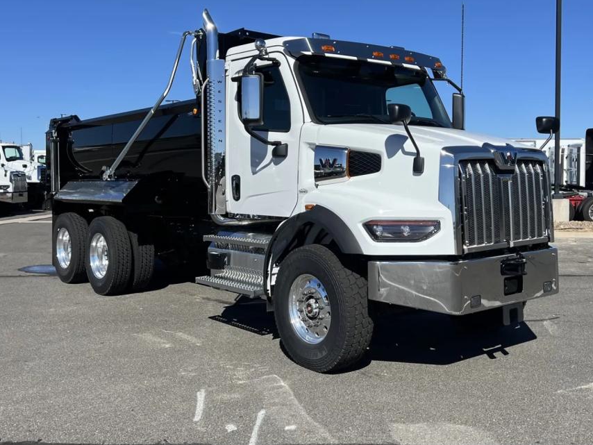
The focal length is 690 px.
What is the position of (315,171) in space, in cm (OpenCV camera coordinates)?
(16, -43, 577)

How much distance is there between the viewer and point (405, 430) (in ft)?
13.9

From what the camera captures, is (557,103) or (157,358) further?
(557,103)

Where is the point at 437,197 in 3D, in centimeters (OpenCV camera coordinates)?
(101, -18, 494)

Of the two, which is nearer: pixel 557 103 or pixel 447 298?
pixel 447 298

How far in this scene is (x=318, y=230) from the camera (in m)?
5.52

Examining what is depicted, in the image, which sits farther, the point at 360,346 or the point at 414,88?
the point at 414,88

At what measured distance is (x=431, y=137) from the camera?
537 cm

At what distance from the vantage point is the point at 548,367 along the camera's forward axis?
5511mm

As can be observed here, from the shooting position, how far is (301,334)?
5576mm

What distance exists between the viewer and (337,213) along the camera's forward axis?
17.3 feet

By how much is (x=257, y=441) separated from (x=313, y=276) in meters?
1.66

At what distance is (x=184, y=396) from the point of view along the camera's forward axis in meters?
4.86

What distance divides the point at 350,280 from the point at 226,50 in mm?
3089

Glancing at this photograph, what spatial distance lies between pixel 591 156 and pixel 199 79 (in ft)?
72.6

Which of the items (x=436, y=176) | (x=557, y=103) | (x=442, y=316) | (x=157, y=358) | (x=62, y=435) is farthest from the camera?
(x=557, y=103)

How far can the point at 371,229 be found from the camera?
504cm

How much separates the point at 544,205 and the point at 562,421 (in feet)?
6.45

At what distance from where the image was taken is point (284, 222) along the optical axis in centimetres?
576

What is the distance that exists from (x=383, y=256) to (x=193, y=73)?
3.37m

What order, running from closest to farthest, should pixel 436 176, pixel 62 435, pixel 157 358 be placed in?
pixel 62 435
pixel 436 176
pixel 157 358

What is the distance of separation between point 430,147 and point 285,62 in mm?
1700

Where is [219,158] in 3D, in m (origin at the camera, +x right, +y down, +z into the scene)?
(-0.78, -0.65, 6.93)
